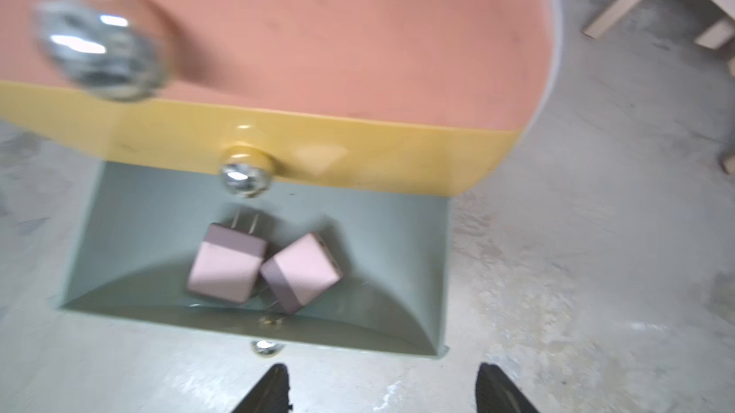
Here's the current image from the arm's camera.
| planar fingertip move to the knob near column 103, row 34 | 6.6 cm left / 9.2 cm up. |
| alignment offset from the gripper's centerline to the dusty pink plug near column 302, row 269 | 6.2 cm left / 4.4 cm down. |
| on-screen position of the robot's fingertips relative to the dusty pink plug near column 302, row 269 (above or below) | Below. |
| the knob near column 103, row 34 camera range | 6.8 cm. |
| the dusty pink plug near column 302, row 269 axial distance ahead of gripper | 11.7 cm. |
